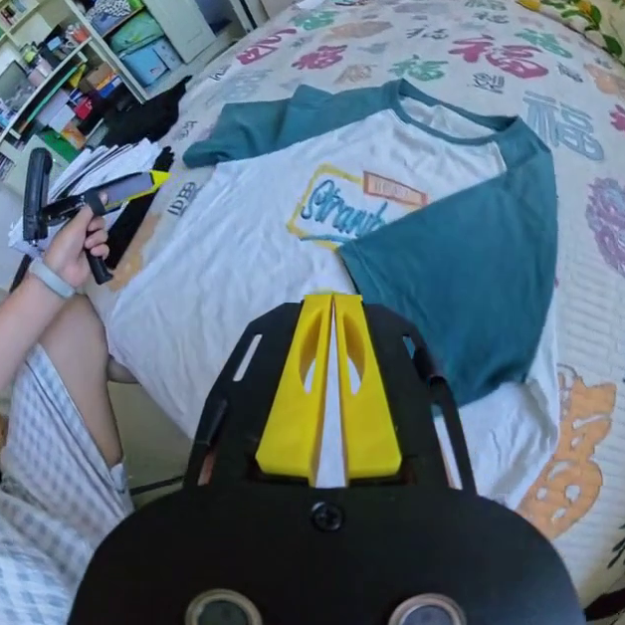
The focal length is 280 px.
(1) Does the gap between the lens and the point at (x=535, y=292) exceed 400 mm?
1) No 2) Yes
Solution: 1) No
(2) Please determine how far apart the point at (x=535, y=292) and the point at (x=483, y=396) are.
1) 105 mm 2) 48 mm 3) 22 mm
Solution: 1) 105 mm
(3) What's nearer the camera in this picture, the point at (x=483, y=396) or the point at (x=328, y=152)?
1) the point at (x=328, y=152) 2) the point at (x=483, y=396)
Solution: 2) the point at (x=483, y=396)
